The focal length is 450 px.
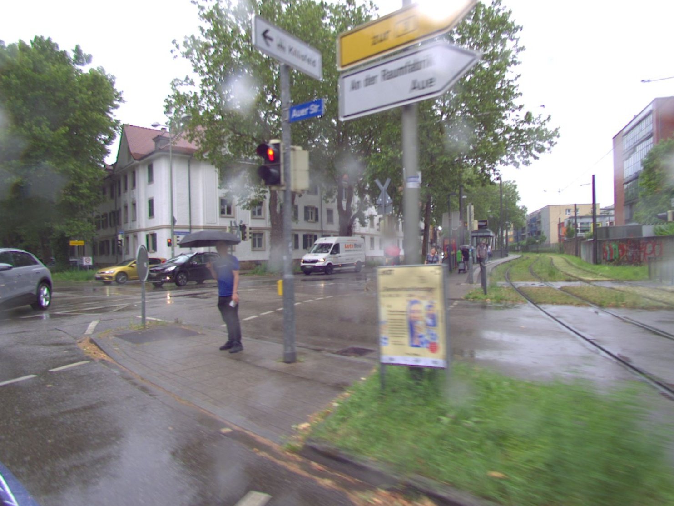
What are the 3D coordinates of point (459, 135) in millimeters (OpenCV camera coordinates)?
(1054, -978, 3842)

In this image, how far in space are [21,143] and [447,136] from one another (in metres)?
40.6

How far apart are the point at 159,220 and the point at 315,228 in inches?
667

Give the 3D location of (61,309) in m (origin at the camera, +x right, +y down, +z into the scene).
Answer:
(-7.35, 1.47, 12.48)

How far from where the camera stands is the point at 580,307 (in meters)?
11.4

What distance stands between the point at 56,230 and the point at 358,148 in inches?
1527

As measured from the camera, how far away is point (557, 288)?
15.8 metres

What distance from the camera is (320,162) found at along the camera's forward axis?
1416 inches

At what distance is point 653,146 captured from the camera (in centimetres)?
4320

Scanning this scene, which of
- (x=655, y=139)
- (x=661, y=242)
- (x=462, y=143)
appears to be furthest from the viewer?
(x=655, y=139)

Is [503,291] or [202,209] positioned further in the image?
[202,209]

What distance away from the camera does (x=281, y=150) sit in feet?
18.8

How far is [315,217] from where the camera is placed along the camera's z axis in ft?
165

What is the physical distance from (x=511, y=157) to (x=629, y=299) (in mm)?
14148

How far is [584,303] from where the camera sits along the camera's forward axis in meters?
11.6

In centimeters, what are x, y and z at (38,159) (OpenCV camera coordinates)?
(-2404, -734, 3763)

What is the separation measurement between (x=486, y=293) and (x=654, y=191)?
4018 centimetres

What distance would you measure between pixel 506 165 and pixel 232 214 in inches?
1003

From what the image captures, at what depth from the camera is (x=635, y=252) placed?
85.5 feet

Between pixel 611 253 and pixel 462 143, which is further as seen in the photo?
pixel 611 253

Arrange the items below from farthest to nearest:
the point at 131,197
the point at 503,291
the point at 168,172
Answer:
the point at 131,197 > the point at 168,172 > the point at 503,291

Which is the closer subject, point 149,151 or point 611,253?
point 611,253

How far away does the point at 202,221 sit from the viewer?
4010 cm
